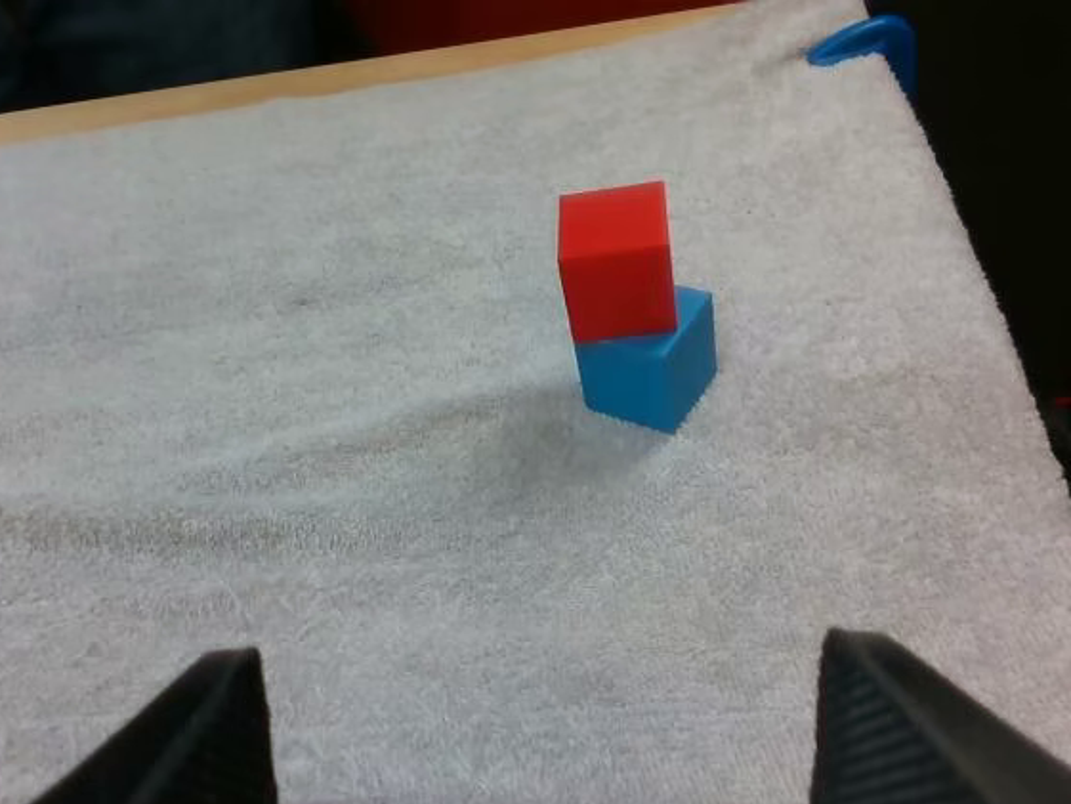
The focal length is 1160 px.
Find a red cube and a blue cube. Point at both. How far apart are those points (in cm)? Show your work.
Red cube: pixel (615, 253), depth ≈ 39.5 cm
Blue cube: pixel (640, 380), depth ≈ 42.6 cm
Offset in the image plane ≈ 4.3 cm
Depth offset = 42.6 - 39.5 = 3.1 cm
Total distance = √(offset in the image plane² + depth offset²) = √(4.3² + 3.1²) = 5.3 cm
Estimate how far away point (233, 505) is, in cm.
44.9
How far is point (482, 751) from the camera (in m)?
0.357
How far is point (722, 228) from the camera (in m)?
0.517
